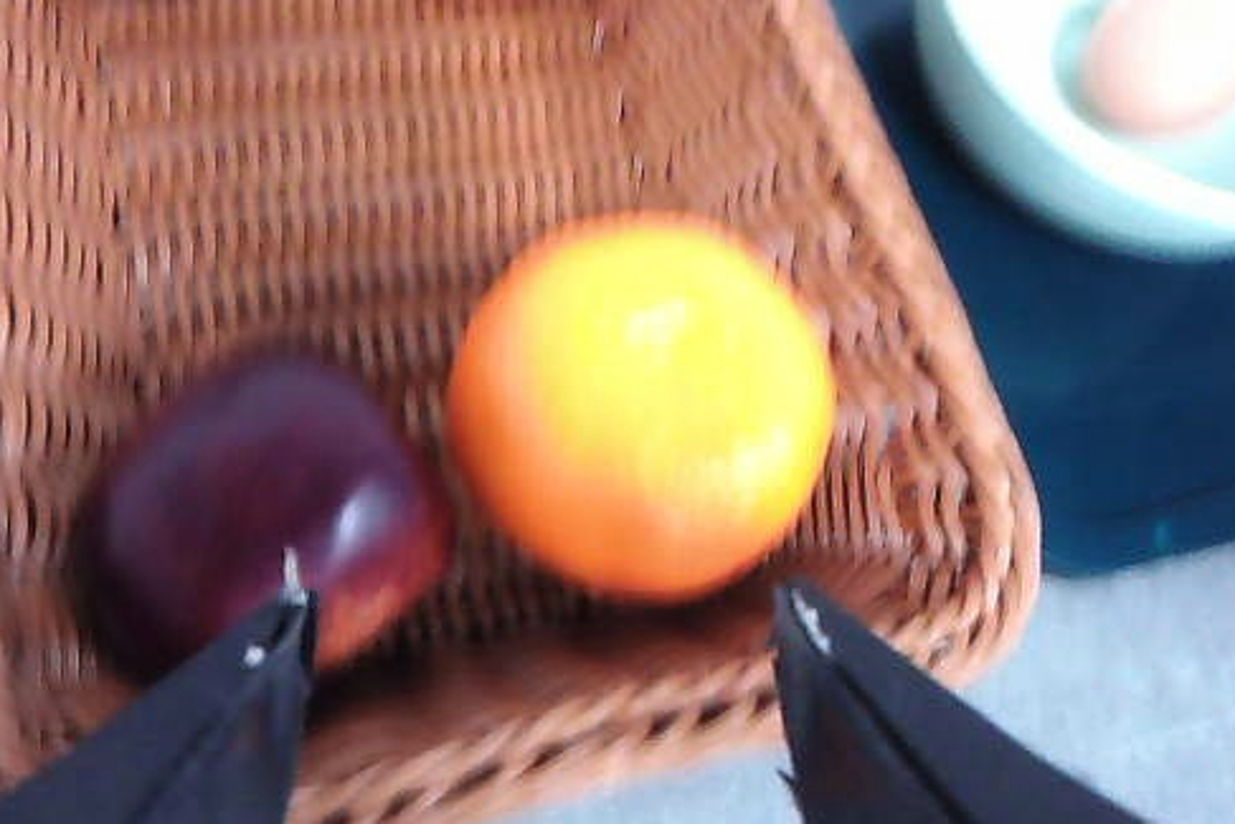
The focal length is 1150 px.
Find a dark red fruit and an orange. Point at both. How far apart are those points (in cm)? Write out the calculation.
Dark red fruit: at (277, 457), depth ≈ 19.7 cm
Orange: at (642, 376), depth ≈ 21.4 cm
Difference across the image ≈ 6.5 cm
Depth difference = 21.4 − 19.7 = 1.7 cm
Distance = √(difference across the image² + depth difference²) = √(6.5² + 1.7²) = 6.7 cm
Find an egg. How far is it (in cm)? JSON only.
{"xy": [1177, 46], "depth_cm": 33.7}
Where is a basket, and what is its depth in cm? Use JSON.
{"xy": [305, 143], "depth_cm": 29.1}
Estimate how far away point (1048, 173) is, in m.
0.284
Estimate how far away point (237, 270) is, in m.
0.274
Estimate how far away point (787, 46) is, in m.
0.263
